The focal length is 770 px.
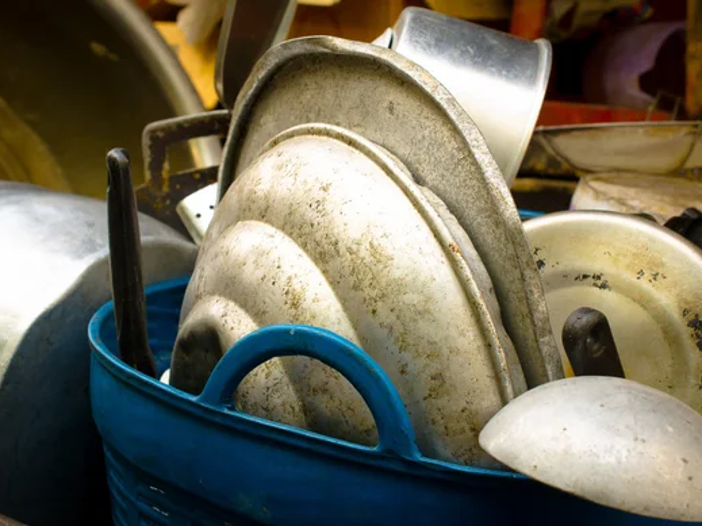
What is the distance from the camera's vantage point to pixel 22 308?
0.77 m

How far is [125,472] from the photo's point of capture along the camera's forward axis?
64cm

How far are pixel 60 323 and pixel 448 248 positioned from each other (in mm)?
462

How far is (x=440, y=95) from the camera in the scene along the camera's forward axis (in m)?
0.54

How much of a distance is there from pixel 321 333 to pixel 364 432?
0.30 feet

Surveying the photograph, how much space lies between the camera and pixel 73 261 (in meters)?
0.81

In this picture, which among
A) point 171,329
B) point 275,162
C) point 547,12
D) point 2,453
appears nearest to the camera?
point 275,162

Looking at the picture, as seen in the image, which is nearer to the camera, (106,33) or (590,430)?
(590,430)

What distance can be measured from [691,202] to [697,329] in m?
0.46

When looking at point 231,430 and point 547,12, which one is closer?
point 231,430

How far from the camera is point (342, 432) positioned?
535mm

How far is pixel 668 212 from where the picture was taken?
92 cm

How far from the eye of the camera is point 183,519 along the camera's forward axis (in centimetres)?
59

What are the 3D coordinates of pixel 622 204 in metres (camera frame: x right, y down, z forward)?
(0.34, -0.07, 0.95)

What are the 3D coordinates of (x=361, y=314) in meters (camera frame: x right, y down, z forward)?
(0.01, 0.04, 0.53)

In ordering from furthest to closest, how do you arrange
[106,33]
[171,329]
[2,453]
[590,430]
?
[106,33] → [171,329] → [2,453] → [590,430]

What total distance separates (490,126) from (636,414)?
1.12 feet

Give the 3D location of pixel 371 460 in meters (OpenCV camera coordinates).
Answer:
(0.01, 0.12, 0.47)

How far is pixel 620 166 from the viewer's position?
127cm

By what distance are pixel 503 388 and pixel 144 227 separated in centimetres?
56

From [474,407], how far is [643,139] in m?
0.90

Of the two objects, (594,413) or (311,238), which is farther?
(311,238)

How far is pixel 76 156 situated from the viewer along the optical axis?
4.93 ft
